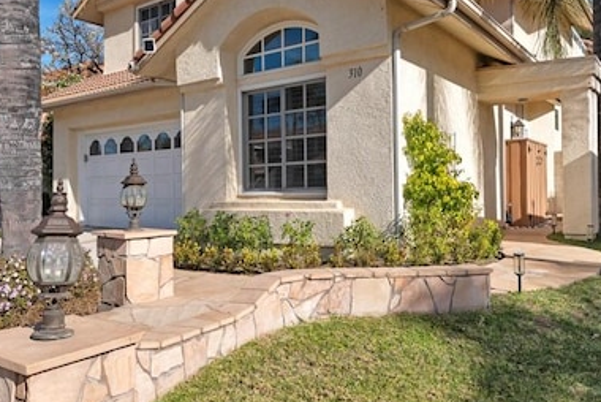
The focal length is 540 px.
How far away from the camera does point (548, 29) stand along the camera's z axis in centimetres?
1358

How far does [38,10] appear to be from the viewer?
6808 mm

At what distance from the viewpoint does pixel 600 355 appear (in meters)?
5.54

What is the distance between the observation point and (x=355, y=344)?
557 centimetres

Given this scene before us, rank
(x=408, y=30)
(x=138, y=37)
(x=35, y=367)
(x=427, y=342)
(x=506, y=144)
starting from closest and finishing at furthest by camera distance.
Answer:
(x=35, y=367)
(x=427, y=342)
(x=408, y=30)
(x=506, y=144)
(x=138, y=37)

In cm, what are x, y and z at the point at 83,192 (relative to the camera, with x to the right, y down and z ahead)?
(-656, -27, 1591)

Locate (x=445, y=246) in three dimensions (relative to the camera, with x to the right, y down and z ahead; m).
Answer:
(2.12, 0.65, 8.01)

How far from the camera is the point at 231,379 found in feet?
15.6

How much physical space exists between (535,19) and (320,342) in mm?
13279

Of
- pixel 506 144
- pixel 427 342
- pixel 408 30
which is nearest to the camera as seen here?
pixel 427 342

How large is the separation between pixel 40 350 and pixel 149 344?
56.8 inches

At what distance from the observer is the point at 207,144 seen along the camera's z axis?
1080 centimetres

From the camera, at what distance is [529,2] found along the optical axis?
14028mm

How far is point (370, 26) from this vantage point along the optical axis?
8490 mm

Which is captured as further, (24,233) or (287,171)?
(287,171)

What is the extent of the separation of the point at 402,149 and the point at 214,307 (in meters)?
4.33

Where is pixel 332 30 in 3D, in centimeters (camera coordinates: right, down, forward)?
(54, -286, 893)

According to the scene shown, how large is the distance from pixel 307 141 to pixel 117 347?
6.91m

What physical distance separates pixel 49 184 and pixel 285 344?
15.3 metres

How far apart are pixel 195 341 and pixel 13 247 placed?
3138 millimetres

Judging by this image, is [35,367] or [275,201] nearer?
[35,367]

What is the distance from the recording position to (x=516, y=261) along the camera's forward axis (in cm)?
765

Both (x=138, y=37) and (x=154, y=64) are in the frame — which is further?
(x=138, y=37)
